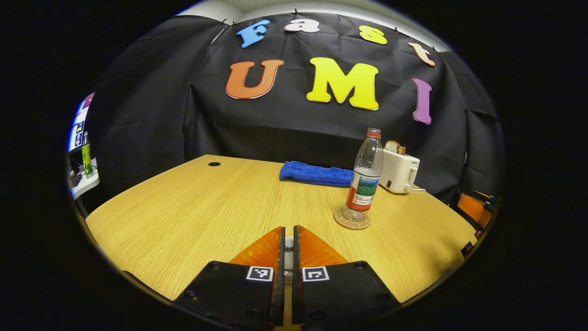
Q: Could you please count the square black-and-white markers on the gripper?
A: There are two square markers on the gripper.
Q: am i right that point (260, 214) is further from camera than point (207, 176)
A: no
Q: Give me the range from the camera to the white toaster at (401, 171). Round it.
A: approximately 0.41 meters
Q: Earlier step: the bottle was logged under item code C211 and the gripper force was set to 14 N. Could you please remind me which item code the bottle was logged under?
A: C211
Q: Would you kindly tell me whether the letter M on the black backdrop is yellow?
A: Yes, it is.
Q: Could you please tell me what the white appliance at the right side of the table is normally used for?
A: Toasting bread
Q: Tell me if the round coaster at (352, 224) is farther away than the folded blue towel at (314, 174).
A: no
